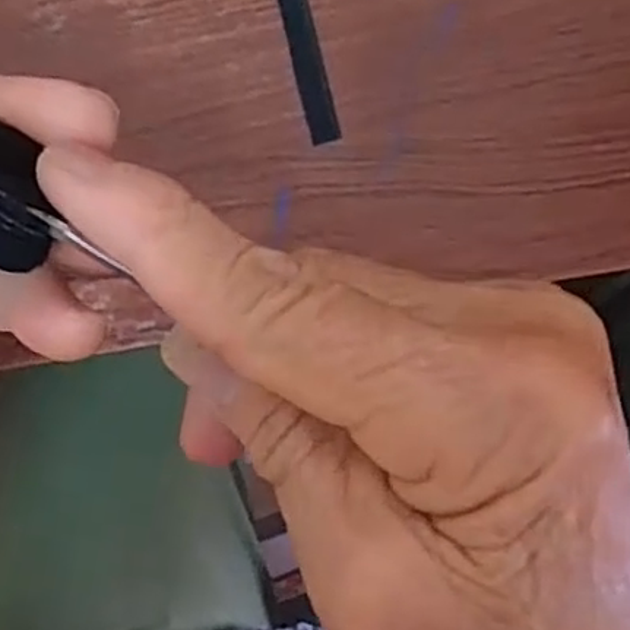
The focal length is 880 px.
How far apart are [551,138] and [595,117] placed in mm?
16

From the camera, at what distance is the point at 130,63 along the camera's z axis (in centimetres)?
28.2

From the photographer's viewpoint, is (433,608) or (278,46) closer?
(433,608)

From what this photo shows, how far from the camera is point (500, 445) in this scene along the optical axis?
0.124 m

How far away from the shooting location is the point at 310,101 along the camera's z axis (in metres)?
0.285

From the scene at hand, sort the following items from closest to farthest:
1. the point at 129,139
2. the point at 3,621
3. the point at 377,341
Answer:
the point at 377,341 → the point at 129,139 → the point at 3,621

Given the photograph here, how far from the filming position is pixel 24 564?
366mm

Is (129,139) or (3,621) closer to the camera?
(129,139)

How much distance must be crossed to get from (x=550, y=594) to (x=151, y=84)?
0.209 metres

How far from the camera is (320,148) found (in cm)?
28.3

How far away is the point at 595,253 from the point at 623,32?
7.3 centimetres

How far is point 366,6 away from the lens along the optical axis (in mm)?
289

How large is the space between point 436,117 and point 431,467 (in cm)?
17.8

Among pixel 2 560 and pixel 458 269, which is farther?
pixel 2 560

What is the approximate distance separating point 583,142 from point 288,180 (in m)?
0.094

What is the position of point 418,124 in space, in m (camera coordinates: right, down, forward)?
(0.033, -0.060, 0.284)

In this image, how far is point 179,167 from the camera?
0.907 feet

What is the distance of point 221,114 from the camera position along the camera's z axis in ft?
0.925

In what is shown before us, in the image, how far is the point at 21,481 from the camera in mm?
369

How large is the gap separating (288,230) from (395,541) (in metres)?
0.161

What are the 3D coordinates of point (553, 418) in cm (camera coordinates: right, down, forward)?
(3.2, 1.4, 12.3)

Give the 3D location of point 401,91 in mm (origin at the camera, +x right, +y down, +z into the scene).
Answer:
(27, -71, 285)

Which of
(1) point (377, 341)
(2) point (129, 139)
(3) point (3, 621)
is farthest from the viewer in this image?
(3) point (3, 621)
